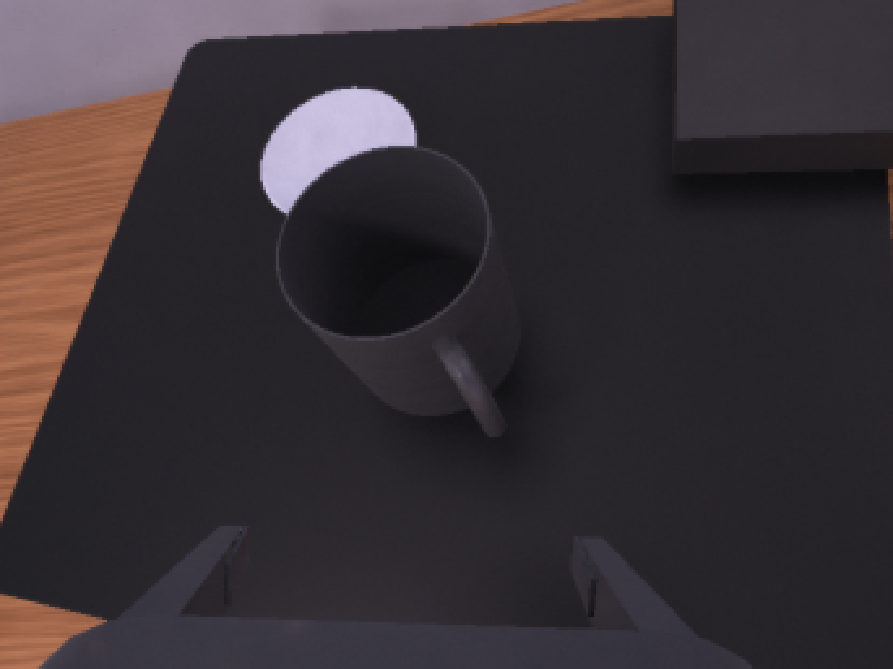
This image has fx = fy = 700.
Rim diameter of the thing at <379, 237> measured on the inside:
9 cm
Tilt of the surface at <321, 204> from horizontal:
90°
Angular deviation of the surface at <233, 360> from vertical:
90°
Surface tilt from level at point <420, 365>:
90°
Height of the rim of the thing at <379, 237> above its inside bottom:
10 cm
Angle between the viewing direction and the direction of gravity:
26°
